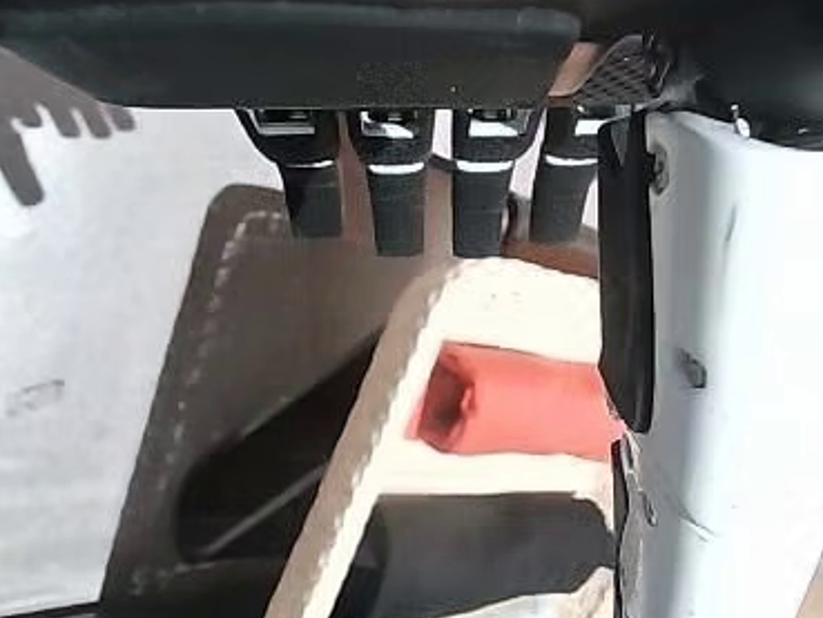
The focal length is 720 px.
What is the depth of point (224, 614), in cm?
72.4
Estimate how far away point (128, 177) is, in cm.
63.1
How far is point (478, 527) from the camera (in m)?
0.508
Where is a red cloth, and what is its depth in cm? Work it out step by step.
Location: (489, 400)
Edges: (518, 451), (522, 353)
Apparent span = √((522 − 518)² + (451 − 353)²) = 98 px
Real span ≈ 6.3 cm
Distance from the camera = focal length × real span ÷ apparent span = 720 × 6.3 ÷ 98 = 46.3 cm
